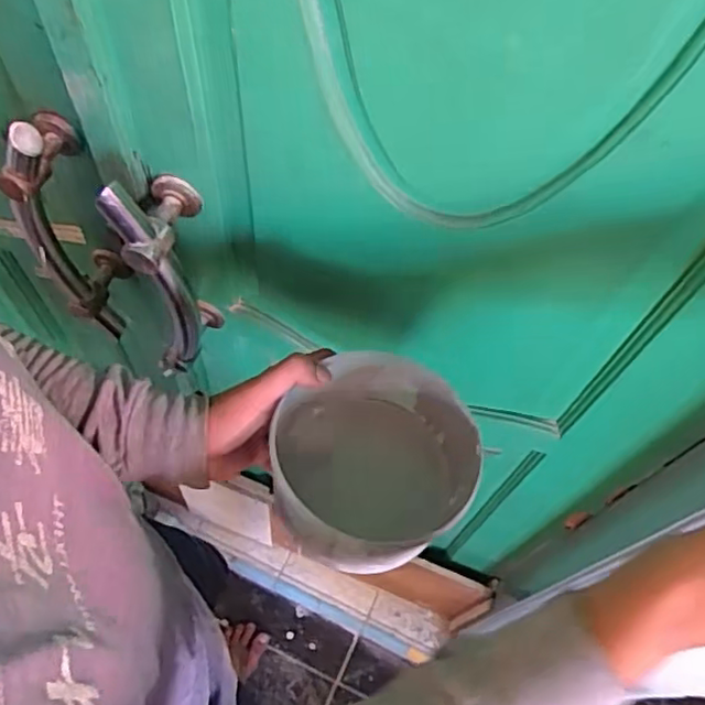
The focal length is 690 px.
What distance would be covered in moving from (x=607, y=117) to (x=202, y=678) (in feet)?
1.464

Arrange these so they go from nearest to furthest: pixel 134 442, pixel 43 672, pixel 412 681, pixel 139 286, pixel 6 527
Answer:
pixel 43 672 → pixel 6 527 → pixel 412 681 → pixel 134 442 → pixel 139 286

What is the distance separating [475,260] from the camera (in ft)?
1.657

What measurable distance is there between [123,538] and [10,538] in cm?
12.6

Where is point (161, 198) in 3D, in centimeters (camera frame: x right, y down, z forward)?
(-15.4, -12.4, 55.2)

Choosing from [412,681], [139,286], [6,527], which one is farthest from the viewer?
[139,286]

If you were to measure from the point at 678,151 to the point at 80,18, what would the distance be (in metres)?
0.360

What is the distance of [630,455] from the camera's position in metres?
0.637

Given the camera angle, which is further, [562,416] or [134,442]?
[562,416]

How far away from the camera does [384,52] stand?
1.246ft

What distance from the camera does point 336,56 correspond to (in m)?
0.399

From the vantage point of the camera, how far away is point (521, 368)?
610mm

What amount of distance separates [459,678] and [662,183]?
0.936 ft

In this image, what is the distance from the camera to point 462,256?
50.6 cm

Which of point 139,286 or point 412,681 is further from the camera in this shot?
point 139,286

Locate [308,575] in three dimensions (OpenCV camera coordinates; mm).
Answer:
(-88, 450, 1382)

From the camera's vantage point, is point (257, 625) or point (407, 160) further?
point (257, 625)

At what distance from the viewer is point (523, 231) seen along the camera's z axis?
1.510ft

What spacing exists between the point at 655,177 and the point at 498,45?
0.119m

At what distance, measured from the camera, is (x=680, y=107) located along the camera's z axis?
1.141 ft

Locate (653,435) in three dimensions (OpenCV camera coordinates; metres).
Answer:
(0.261, 0.072, 0.594)

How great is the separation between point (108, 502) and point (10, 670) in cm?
17.0

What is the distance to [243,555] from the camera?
4.552 feet
